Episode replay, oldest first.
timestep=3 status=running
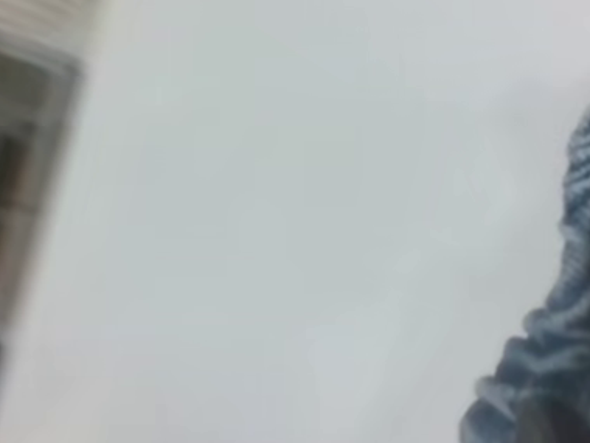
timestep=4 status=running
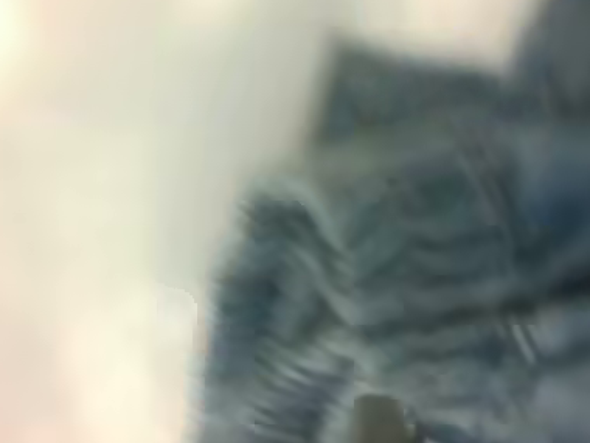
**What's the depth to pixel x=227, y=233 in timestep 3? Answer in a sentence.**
The camera sees pixel x=227, y=233 in timestep 3 at a depth of 60.5 cm.

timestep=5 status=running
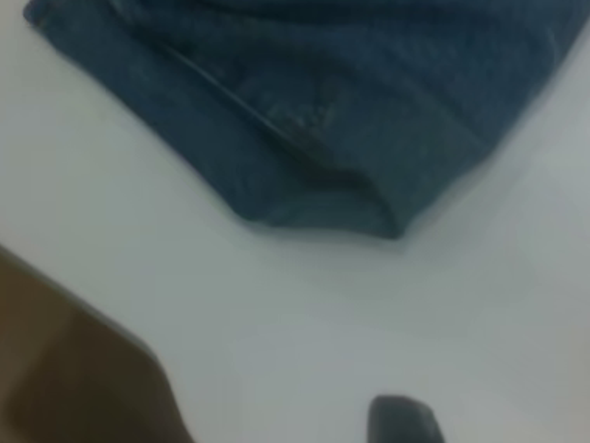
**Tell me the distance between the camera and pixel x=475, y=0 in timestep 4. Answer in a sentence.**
Looking through the camera, pixel x=475, y=0 in timestep 4 is about 26.0 cm away.

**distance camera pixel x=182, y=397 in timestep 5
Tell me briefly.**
Pixel x=182, y=397 in timestep 5 is at a depth of 41.2 cm.

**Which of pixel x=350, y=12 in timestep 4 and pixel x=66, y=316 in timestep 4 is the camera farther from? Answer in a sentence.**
Given pixel x=350, y=12 in timestep 4 and pixel x=66, y=316 in timestep 4, the farther one from the lens is pixel x=66, y=316 in timestep 4.

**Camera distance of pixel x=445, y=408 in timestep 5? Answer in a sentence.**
The distance between the lens and pixel x=445, y=408 in timestep 5 is 40.9 cm.

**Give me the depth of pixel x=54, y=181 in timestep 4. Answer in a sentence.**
The camera sees pixel x=54, y=181 in timestep 4 at a depth of 29.6 cm.

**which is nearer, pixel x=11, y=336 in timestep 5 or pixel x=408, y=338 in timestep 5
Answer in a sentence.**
Out of pixel x=11, y=336 in timestep 5 and pixel x=408, y=338 in timestep 5, closest to the camera is pixel x=408, y=338 in timestep 5.

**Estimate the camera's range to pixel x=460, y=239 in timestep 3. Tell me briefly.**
Pixel x=460, y=239 in timestep 3 is at a depth of 45.5 cm.

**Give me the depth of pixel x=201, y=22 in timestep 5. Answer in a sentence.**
The camera is separated from pixel x=201, y=22 in timestep 5 by 46.0 cm.

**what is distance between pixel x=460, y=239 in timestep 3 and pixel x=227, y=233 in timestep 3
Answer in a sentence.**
The segment joining pixel x=460, y=239 in timestep 3 and pixel x=227, y=233 in timestep 3 has a length of 19.3 cm.

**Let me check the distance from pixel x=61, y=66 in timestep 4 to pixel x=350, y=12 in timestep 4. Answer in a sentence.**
A string stretched from pixel x=61, y=66 in timestep 4 to pixel x=350, y=12 in timestep 4 would measure 9.0 cm.

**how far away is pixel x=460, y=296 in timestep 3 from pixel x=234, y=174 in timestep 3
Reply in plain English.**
Straight-line distance, pixel x=234, y=174 in timestep 3 to pixel x=460, y=296 in timestep 3: 21.5 cm.

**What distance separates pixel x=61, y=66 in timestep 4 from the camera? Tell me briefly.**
Pixel x=61, y=66 in timestep 4 sits 28.6 cm from the camera.

